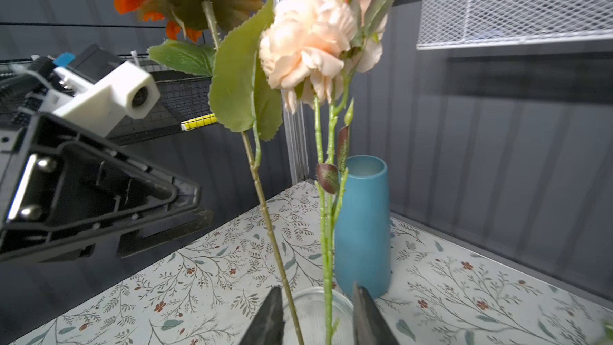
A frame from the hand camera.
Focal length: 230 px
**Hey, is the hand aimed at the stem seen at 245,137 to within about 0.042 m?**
No

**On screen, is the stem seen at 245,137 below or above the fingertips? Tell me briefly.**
In the image, the stem seen at 245,137 is above the fingertips.

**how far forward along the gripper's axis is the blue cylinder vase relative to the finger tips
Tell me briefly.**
Around 0.192 m to go.

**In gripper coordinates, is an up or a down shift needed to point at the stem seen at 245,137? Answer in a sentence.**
In the gripper's own frame, the vertical direction toward the stem seen at 245,137 is up.

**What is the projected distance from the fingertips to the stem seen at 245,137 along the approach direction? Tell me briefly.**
0.100 m or so.

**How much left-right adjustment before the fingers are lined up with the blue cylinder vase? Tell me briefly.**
For the blue cylinder vase: 0.069 m to the right.

